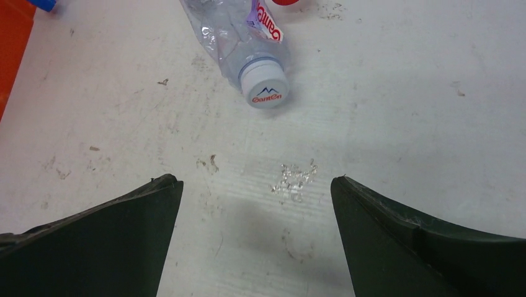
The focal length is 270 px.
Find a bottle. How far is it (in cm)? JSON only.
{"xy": [238, 32], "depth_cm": 19.7}
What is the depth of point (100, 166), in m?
0.247
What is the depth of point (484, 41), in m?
0.184
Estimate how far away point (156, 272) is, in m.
0.117
